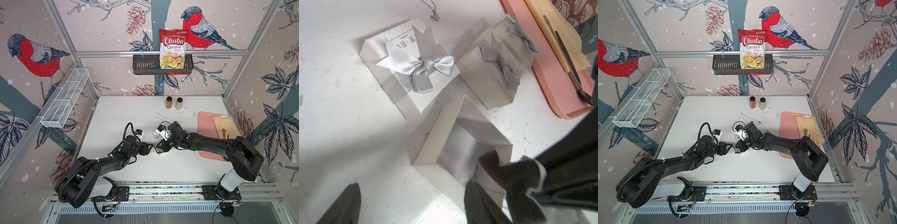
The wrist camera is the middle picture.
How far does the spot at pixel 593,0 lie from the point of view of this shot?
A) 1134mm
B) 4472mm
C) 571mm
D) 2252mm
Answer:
C
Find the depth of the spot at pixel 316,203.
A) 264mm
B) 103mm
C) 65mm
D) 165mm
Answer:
B
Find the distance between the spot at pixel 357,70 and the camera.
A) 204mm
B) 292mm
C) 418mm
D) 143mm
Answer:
D
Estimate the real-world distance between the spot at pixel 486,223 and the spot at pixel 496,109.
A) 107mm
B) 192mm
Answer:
B
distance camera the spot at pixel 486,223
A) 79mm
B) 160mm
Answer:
A
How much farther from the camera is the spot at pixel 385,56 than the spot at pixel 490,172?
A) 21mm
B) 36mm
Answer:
A
